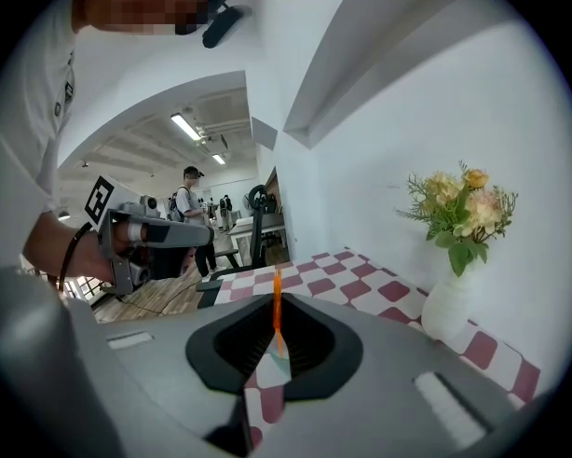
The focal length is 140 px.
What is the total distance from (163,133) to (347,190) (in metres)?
4.81

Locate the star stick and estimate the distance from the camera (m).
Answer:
(278,308), 0.105 m

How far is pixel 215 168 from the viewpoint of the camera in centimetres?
452.7

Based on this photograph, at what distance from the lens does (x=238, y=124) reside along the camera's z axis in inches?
101.91

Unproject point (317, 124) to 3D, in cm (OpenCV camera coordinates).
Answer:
(17.9, -58.7, 67.8)

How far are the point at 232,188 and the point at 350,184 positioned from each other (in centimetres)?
493.1

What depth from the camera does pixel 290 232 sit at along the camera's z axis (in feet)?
3.64

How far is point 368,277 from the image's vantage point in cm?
43.0

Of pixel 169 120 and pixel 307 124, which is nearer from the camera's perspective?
pixel 307 124

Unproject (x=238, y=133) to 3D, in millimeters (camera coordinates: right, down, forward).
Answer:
(-1337, -2725, 3463)

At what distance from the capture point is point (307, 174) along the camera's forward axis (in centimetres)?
88.8

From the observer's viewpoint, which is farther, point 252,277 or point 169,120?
point 169,120

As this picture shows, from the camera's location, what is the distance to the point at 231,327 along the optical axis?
6.0cm

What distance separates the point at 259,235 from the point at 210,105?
10.885 feet

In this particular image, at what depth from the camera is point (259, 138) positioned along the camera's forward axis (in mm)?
1043

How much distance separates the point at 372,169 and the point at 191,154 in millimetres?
6139

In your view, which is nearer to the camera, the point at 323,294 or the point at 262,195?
the point at 323,294

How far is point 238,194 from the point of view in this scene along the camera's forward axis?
4875 mm
